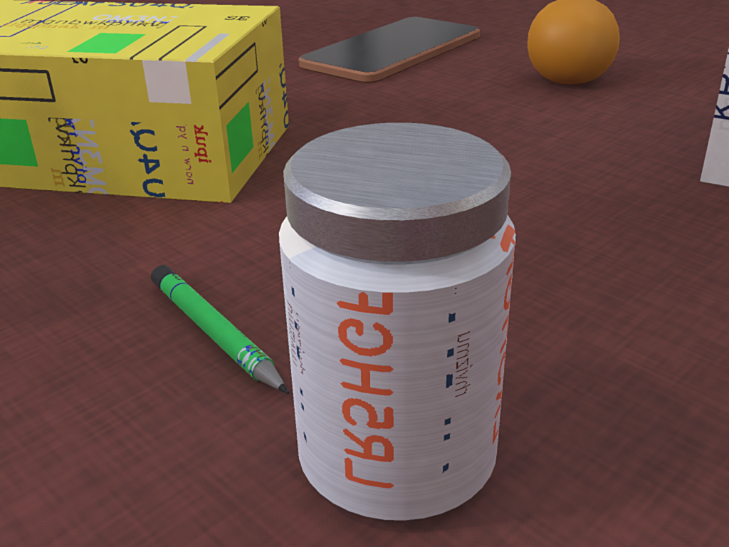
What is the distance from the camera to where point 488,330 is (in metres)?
0.207

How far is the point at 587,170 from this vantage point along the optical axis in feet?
1.469

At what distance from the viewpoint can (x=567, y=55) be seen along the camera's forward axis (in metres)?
0.542

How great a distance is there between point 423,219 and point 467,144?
0.042 metres

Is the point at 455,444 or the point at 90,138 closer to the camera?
the point at 455,444

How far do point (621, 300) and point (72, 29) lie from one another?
32.5 cm

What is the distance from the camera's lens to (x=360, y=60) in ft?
2.000

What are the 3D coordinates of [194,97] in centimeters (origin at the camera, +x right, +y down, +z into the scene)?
(-8.4, -8.7, 39.4)

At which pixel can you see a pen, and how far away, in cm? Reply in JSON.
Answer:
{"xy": [218, 327], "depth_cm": 30.9}

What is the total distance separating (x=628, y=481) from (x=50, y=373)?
0.692 ft

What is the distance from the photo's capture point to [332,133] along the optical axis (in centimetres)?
22.3

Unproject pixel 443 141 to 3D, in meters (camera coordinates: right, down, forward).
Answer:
(0.021, -0.036, 0.216)

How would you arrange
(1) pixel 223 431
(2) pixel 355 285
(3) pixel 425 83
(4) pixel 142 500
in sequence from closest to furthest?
(2) pixel 355 285 < (4) pixel 142 500 < (1) pixel 223 431 < (3) pixel 425 83

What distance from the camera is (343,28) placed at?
0.726 m

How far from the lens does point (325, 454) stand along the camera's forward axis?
227 mm

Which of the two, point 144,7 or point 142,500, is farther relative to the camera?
point 144,7

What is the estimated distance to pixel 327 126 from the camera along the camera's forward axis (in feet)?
1.692

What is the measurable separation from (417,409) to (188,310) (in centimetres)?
14.6
